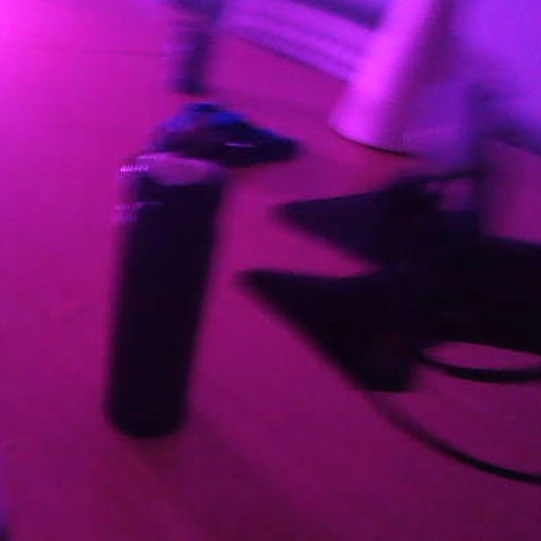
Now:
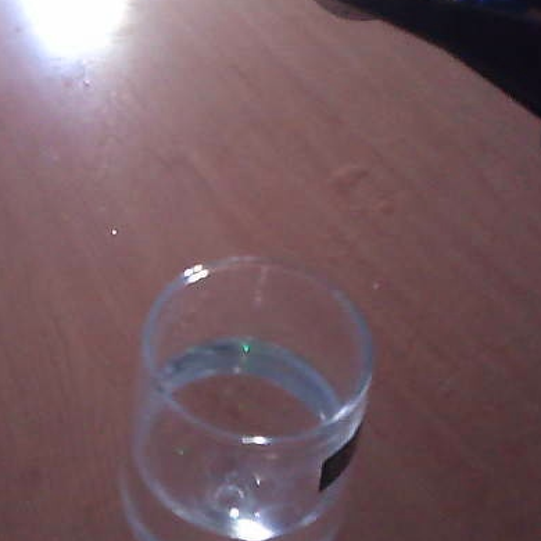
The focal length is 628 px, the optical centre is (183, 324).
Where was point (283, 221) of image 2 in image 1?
[12, 365]
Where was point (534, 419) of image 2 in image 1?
[251, 506]
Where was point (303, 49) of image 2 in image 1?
[19, 210]
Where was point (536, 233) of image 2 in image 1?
[232, 345]
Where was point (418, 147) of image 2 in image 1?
hidden
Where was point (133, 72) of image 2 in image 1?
out of view
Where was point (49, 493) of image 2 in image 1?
out of view
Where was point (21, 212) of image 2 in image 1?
out of view
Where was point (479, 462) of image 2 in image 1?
out of view
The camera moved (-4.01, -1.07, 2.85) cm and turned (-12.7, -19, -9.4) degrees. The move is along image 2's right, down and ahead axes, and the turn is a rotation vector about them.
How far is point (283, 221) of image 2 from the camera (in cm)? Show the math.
Same point in image 1: (12, 365)
Lens distortion: small
Corrected for the turn = (12, 365) rotated by (12.7, 19, 9.4) degrees = (231, 214)
Shift in x = 231 - 283 = -52 px
Pixels from centre = 231 - 183 = 48 px
Depth = (focal length * move right - pixels from centre * move ahead) / shift = (628 * (-4.01) - 48 * 2.85) / (-52) = (-2518.28 - 136.8) / (-52) = -2655.08 / (-52) = 51.1 cm
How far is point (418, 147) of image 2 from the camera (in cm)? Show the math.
Same point in image 1: hidden, so can't triangulate
Estimated depth: about 56.0 cm
